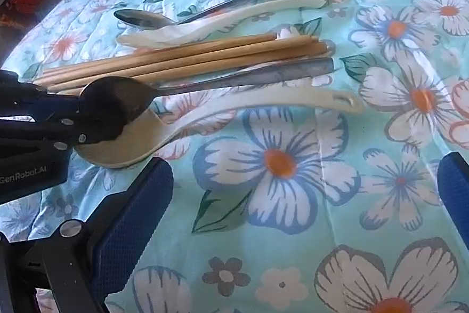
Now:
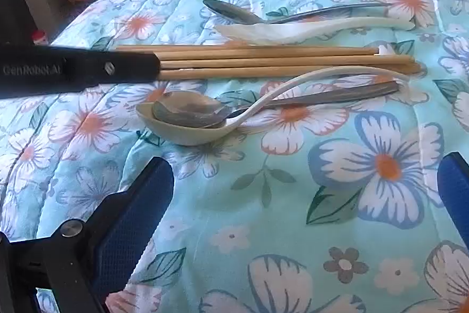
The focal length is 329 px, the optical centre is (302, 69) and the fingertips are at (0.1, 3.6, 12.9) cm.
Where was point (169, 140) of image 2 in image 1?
[77, 157]
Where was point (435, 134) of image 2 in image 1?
[336, 119]
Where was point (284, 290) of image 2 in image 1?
[163, 302]
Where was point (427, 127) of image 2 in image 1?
[325, 112]
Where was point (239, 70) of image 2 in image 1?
[140, 77]
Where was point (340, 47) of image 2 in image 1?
[239, 37]
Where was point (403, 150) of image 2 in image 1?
[297, 142]
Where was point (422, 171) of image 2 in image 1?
[321, 164]
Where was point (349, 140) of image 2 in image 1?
[235, 138]
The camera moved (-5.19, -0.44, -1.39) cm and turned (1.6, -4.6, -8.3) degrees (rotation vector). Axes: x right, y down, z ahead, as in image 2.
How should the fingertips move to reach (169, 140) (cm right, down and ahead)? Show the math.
Same point in image 1: (77, 157)
Lens distortion: too large to triangulate
Estimated depth ≈ 17.9 cm
Right of the camera ≈ -7.8 cm
Down from the camera ≈ 4.2 cm
Offset = (right, down, depth) − fingertips = (-7.8, 4.2, 17.9) − (0.1, 3.6, 12.9) = (-7.9, 0.6, 5.0) cm
Would closing now pinch that exact spot? no
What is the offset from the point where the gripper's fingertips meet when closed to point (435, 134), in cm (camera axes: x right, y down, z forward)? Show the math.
Same point in image 1: (336, 119)
Lens distortion: too large to triangulate
Estimated depth ≈ 18.2 cm
Right of the camera ≈ 7.9 cm
Down from the camera ≈ 3.9 cm
Offset = (right, down, depth) − fingertips = (7.9, 3.9, 18.2) − (0.1, 3.6, 12.9) = (7.8, 0.3, 5.3) cm
Would closing now pinch that exact spot? no
